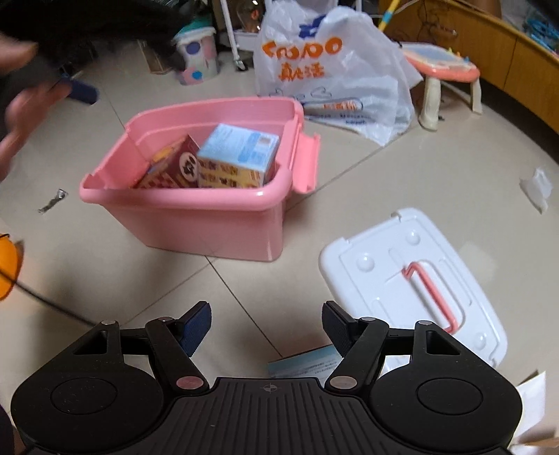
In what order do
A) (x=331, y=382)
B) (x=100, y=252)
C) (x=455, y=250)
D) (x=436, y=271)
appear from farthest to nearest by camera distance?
(x=100, y=252)
(x=455, y=250)
(x=436, y=271)
(x=331, y=382)

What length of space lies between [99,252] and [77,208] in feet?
0.628

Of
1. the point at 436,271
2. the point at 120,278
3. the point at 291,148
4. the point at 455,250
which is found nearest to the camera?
the point at 291,148

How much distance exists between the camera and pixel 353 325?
0.095 metres

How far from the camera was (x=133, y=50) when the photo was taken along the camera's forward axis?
165.1 cm

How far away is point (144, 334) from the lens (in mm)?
82

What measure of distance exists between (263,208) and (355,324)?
0.484 feet

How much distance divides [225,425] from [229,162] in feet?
0.995

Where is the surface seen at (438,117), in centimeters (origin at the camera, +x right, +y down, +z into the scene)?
(44.4, -33.2, 51.3)

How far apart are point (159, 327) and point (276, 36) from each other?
0.585 meters

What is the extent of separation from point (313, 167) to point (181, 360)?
9.81 inches

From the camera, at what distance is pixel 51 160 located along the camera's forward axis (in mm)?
689

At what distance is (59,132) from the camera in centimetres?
85.0

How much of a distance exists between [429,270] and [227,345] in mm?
285

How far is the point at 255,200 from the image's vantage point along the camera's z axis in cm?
21.7

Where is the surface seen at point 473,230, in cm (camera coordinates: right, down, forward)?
(35.0, -2.4, 34.2)

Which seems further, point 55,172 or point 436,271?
point 55,172

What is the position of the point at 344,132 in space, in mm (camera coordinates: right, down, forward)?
(163, -239, 502)

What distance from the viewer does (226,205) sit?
0.223m

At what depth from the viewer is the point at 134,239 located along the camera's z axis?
16.38 inches

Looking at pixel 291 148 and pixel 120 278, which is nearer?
pixel 291 148

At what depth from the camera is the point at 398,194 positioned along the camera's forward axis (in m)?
0.398

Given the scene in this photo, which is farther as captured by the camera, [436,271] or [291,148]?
[436,271]
